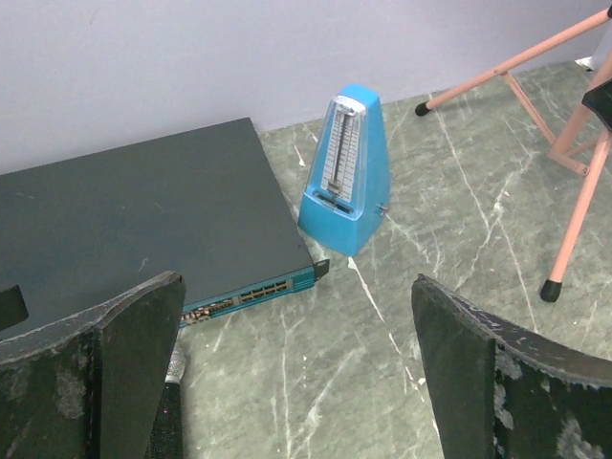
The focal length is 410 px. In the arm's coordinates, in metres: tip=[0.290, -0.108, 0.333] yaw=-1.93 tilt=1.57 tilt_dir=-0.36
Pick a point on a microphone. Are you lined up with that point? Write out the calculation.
Microphone: at (172, 402)
Going straight down, the gripper lands at: (305, 458)
Offset right in the image ~ -0.130 m
Offset up in the image ~ 0.042 m
Image right, in the arm's axes = (cos(yaw), sin(yaw)) = (cos(-1.93), sin(-1.93)) = (-0.352, -0.936)
Image up, in the arm's axes = (-sin(yaw), cos(yaw)) = (0.936, -0.352)
Move = offset right * image right + offset up * image up = -0.130 * (-0.352, -0.936) + 0.042 * (0.936, -0.352) = (0.085, 0.107) m
Target = tip + move = (0.290, -0.108) + (0.085, 0.107) = (0.375, -0.001) m
Distance to move = sqrt(0.085**2 + 0.107**2) = 0.137 m
Lined up (within 0.02 m)? 0.137 >= 0.02, so no
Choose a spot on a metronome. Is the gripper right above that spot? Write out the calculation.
Metronome: at (349, 162)
Going straight down, the gripper lands at: (305, 458)
Offset right in the image ~ 0.044 m
Offset up in the image ~ 0.267 m
Image right, in the arm's axes = (cos(yaw), sin(yaw)) = (cos(-1.93), sin(-1.93)) = (-0.352, -0.936)
Image up, in the arm's axes = (-sin(yaw), cos(yaw)) = (0.936, -0.352)
Move = offset right * image right + offset up * image up = 0.044 * (-0.352, -0.936) + 0.267 * (0.936, -0.352) = (0.234, -0.135) m
Target = tip + move = (0.290, -0.108) + (0.234, -0.135) = (0.524, -0.243) m
Distance to move = sqrt(0.234**2 + (-0.135)**2) = 0.270 m
Lined up (within 0.02 m)? 0.270 >= 0.02, so no
